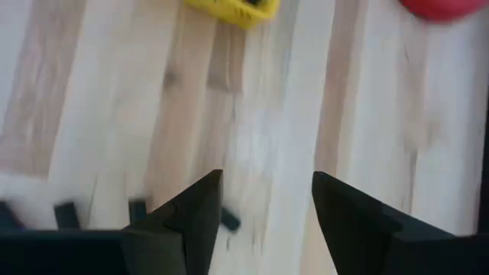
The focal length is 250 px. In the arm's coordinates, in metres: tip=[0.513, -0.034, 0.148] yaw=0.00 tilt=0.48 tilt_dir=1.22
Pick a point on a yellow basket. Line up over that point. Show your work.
Yellow basket: pixel (245, 17)
Going straight down, the gripper lands at: (229, 169)
Gap right in the image ≈ 0.012 m
Gap up in the image ≈ 0.150 m
Image right, in the arm's axes = (cos(yaw), sin(yaw)) = (cos(0.00), sin(0.00)) = (1.000, 0.000)
Image up, in the arm's axes = (-sin(yaw), cos(yaw)) = (0.000, 1.000)
Move = gap right × image right + gap up × image up = 0.012 × (1.000, 0.000) + 0.150 × (0.000, 1.000) = (0.012, 0.150) m
New position = tip + move = (0.513, -0.034) + (0.012, 0.150) = (0.525, 0.116) m
Distance to move = √(0.012² + 0.150²) = 0.150 m
Lined up already (within 0.02 m)? 0.150 ≥ 0.02, so no
